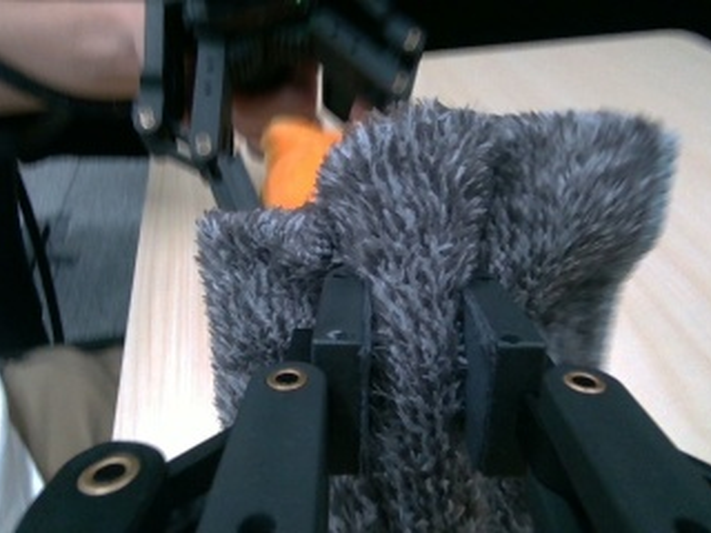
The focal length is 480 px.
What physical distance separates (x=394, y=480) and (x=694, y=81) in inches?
21.94

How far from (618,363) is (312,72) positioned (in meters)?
0.204

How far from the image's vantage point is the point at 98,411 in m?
0.309

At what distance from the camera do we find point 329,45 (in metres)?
0.188

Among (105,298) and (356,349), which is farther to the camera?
(105,298)

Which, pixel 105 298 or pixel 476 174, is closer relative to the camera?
pixel 476 174

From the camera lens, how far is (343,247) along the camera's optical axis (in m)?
0.092

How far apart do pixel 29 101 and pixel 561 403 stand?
35.8cm

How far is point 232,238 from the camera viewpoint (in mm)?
93

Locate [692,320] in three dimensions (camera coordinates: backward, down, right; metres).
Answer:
(-0.258, 0.029, 0.182)

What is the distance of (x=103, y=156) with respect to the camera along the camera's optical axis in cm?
132.5

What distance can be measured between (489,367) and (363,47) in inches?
5.98

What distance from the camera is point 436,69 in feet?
1.634

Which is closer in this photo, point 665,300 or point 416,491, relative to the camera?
point 416,491

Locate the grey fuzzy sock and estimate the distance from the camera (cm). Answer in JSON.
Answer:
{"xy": [467, 223], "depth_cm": 8.8}

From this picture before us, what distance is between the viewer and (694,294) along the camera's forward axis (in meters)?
0.271

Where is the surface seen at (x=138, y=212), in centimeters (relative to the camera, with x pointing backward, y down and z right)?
(-141.9, -16.0, -63.7)

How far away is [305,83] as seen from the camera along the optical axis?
0.215 m
